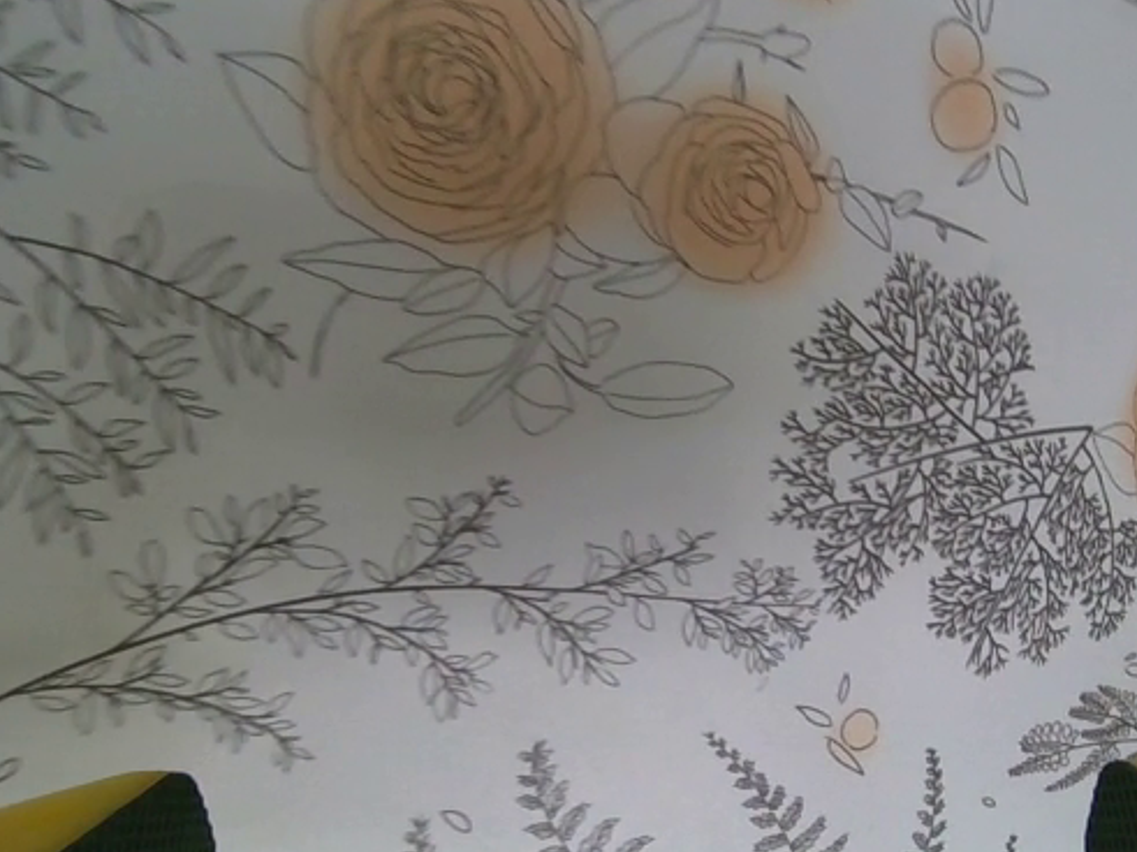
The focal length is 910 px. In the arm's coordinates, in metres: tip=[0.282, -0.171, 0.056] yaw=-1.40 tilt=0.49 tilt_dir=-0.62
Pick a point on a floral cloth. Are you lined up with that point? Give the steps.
Floral cloth: pixel (575, 383)
Going straight down, the gripper lands at: (542, 679)
Offset right in the picture ≈ 0.006 m
Offset up in the picture ≈ 0.044 m
Picture right, in the arm's axes = (cos(yaw), sin(yaw)) = (cos(-1.40), sin(-1.40)) = (0.170, -0.985)
Picture up, in the arm's axes = (-sin(yaw), cos(yaw)) = (0.985, 0.170)
Move = offset right × picture right + offset up × picture up = 0.006 × (0.170, -0.985) + 0.044 × (0.985, 0.170) = (0.044, 0.002) m
Goal = tip + move = (0.282, -0.171) + (0.044, 0.002) = (0.326, -0.169) m
Distance to move = √(0.044² + 0.002²) = 0.044 m
Lined up (within 0.02 m)? 0.044 ≥ 0.02, so no
